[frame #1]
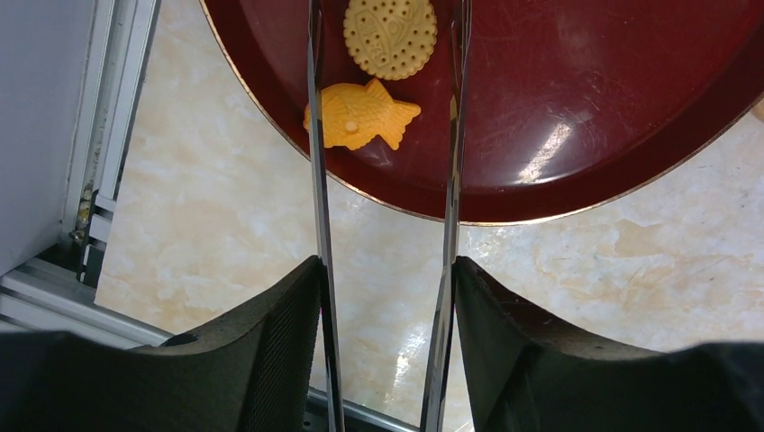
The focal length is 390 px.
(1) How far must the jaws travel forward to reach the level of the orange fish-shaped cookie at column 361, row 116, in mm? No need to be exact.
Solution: 96
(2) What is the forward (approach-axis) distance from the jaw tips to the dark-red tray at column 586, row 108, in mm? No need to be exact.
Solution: 108
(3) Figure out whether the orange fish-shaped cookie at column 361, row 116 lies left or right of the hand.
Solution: left
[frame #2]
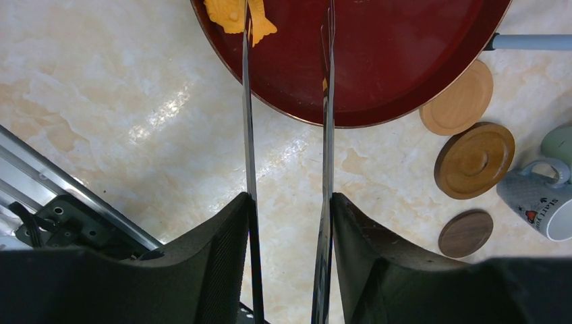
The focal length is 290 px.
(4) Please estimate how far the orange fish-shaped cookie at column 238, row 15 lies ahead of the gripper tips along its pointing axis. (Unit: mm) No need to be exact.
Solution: 167
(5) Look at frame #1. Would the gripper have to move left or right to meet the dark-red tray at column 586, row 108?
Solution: right
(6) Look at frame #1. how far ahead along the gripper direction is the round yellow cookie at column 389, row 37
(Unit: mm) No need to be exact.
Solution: 115
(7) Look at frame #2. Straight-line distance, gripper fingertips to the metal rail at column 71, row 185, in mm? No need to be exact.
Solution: 268
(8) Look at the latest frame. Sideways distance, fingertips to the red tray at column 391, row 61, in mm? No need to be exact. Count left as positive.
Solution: -104
